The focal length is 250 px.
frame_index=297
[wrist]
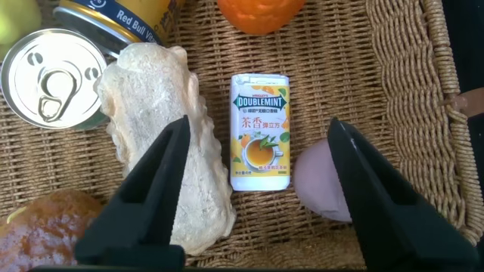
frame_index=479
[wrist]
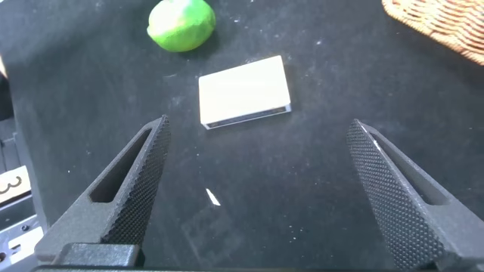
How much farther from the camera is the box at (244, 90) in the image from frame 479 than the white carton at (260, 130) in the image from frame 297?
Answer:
0.101 m
